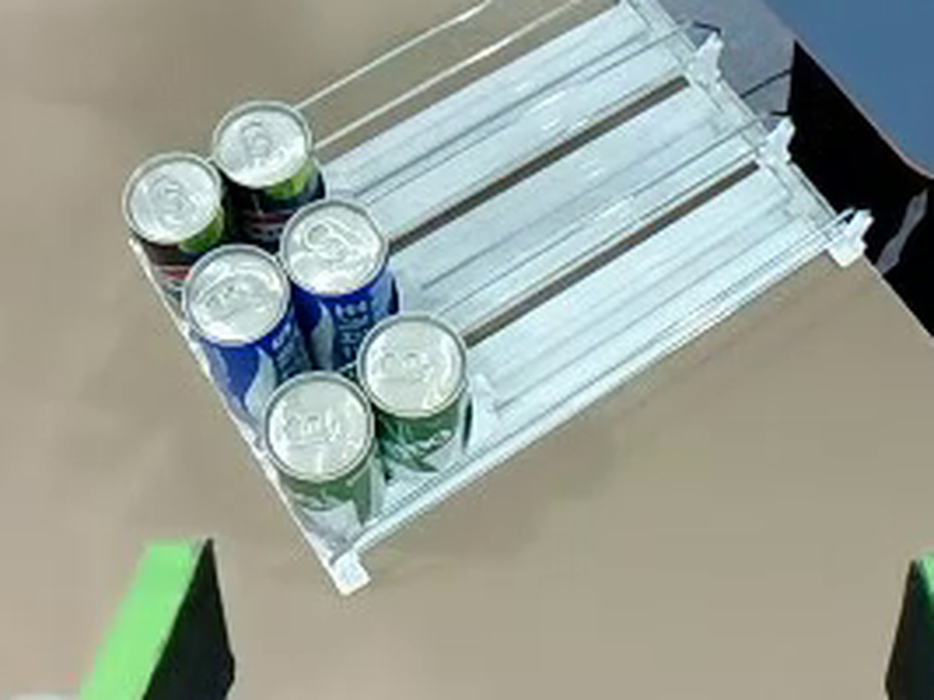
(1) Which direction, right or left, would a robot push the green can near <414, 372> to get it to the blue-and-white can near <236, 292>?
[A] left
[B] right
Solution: A
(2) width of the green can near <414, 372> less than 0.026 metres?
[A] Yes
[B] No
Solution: B
